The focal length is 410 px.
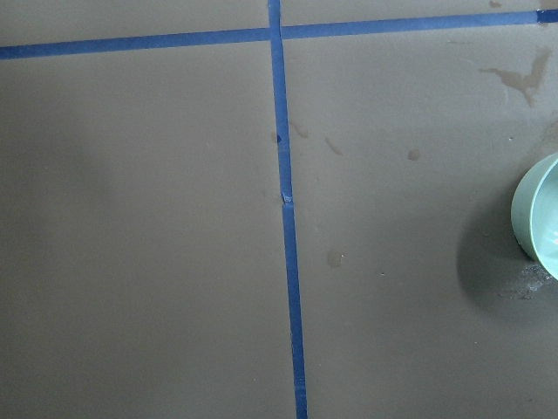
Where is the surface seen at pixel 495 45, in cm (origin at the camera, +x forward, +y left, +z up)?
(32.5, -17.4, 13.3)

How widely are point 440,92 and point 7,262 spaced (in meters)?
0.382

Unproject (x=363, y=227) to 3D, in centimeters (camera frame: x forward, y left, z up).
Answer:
(33.8, -7.0, -1.3)

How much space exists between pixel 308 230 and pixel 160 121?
5.83 inches

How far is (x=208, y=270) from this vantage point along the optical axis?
0.339 meters

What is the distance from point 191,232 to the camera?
335 mm

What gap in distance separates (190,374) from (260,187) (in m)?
0.172

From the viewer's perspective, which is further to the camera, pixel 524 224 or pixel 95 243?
pixel 95 243

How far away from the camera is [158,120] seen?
325 millimetres

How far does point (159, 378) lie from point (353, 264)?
0.192m

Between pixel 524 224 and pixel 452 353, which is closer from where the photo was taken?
pixel 524 224

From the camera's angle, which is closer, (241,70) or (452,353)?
(241,70)

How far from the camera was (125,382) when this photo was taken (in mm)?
347

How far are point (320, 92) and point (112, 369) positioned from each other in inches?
11.44

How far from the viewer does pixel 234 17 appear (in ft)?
1.044

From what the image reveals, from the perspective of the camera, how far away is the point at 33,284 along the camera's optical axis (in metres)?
0.337

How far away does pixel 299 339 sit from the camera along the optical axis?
0.347 m

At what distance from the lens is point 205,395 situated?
1.150ft

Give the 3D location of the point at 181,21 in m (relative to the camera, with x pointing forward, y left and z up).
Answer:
(0.317, 0.076, 0.149)

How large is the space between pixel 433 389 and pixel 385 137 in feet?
0.732

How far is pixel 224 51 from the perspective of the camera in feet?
1.052
